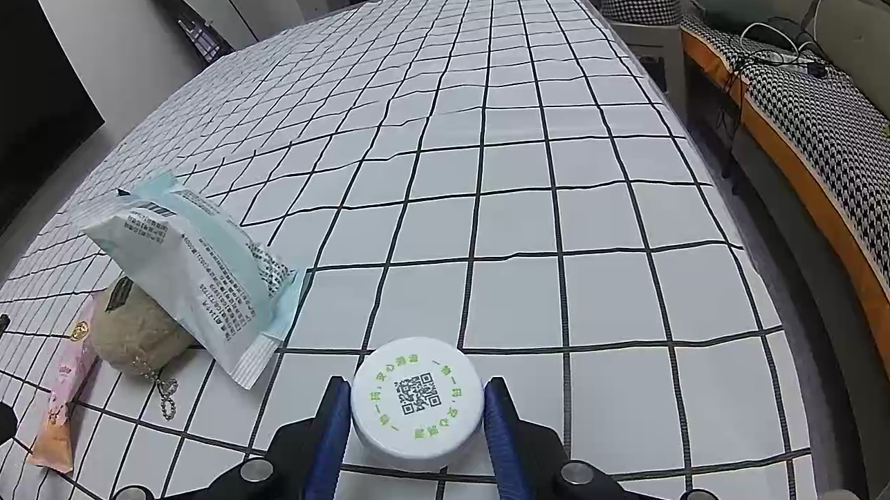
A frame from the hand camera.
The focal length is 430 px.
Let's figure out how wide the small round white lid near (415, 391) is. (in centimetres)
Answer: 3.7
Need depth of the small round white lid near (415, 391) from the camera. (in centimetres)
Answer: 11.7
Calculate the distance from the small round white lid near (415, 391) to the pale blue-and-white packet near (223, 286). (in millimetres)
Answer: 93
